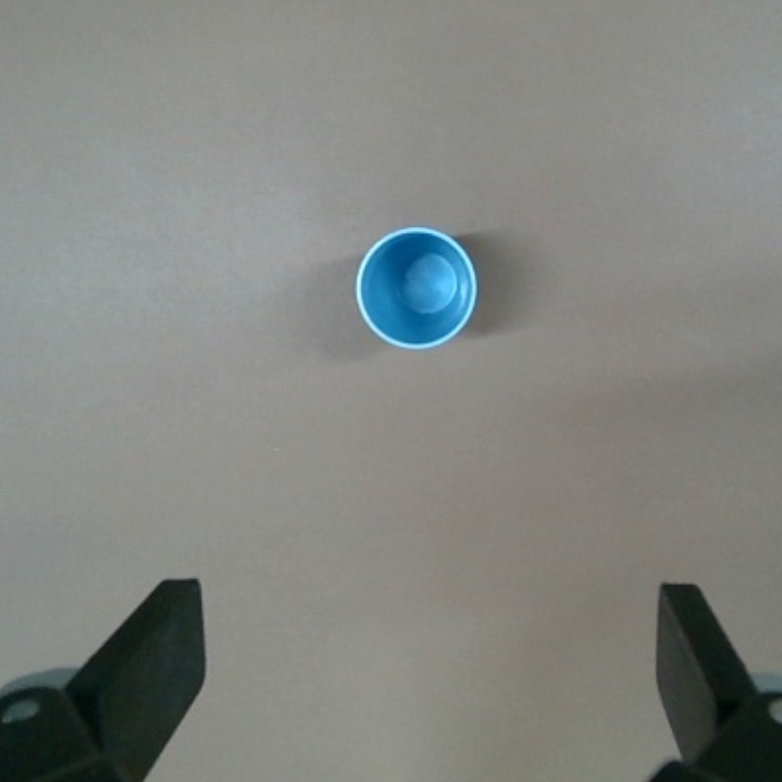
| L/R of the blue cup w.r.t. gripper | left |
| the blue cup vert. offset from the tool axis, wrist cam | up: 6.8 cm |
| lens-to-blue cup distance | 59.6 cm |
